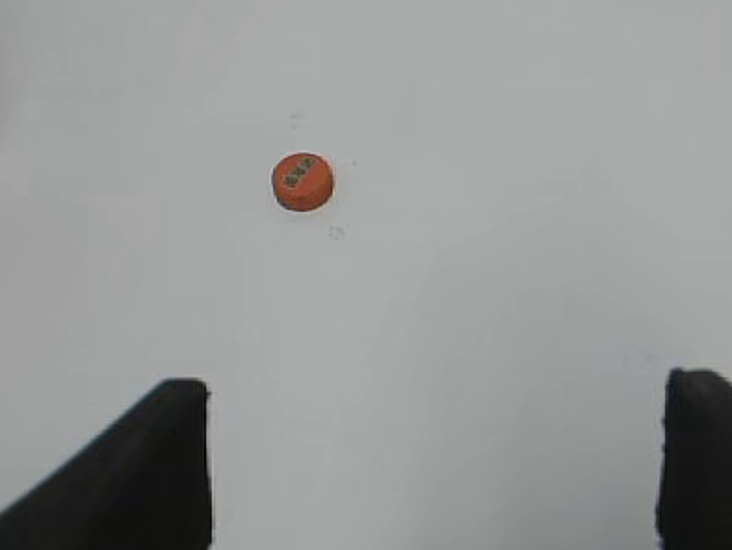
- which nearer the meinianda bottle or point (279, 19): no meinianda bottle visible
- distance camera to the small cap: 43.3cm
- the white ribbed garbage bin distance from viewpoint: not in the image
